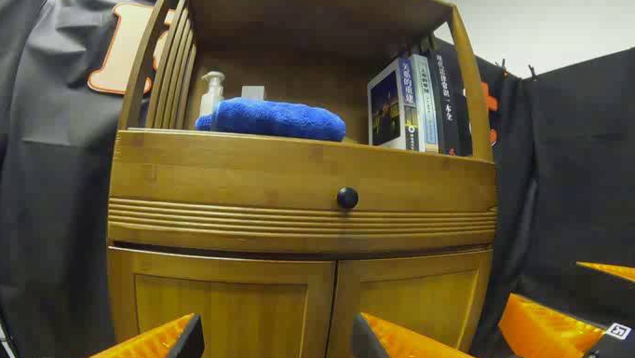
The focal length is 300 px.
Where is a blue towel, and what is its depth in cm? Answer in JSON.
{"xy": [278, 119], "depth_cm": 36.6}
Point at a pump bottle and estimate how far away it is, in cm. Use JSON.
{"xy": [211, 92], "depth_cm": 57.1}
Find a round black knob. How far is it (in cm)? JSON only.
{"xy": [346, 198], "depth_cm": 32.3}
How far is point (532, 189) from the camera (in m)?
0.812
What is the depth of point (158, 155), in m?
0.316
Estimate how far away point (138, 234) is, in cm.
29.8
